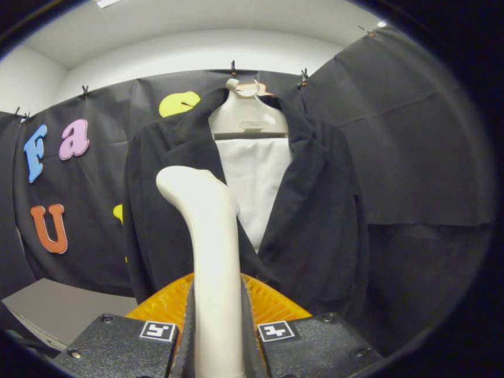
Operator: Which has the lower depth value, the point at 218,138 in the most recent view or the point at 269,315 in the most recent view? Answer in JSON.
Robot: {"estimate": "point at 269,315 in the most recent view"}
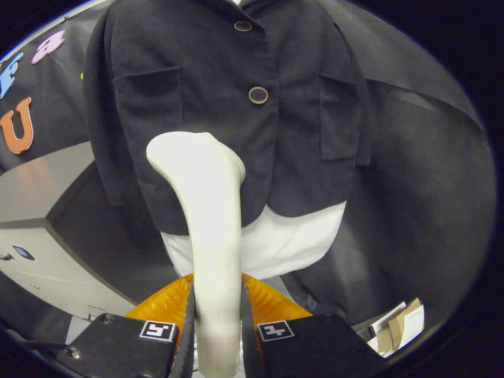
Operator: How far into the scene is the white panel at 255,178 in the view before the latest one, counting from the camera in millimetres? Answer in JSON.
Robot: {"estimate_mm": 256}
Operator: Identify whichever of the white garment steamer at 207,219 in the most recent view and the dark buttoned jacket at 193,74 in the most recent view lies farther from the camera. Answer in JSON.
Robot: {"estimate": "dark buttoned jacket"}
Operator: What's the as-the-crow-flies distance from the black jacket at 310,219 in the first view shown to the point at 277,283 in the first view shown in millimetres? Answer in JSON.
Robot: {"estimate_mm": 112}
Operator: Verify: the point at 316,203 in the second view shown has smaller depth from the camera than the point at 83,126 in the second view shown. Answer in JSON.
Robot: {"estimate": true}
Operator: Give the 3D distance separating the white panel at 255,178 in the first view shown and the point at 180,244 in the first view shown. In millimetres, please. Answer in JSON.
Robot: {"estimate_mm": 139}
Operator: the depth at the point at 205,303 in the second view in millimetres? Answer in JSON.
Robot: {"estimate_mm": 89}
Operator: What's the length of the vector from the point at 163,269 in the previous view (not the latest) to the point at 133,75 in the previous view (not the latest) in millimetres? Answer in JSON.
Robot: {"estimate_mm": 1035}
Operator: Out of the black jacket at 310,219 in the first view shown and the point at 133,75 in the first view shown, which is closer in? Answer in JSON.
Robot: {"estimate": "black jacket at 310,219 in the first view shown"}
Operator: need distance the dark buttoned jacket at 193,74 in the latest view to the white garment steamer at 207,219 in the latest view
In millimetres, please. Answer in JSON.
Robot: {"estimate_mm": 168}
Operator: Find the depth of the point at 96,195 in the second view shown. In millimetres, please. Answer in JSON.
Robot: {"estimate_mm": 193}
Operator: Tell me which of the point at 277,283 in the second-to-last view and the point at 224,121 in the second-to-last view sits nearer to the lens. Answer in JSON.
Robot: {"estimate": "point at 277,283 in the second-to-last view"}
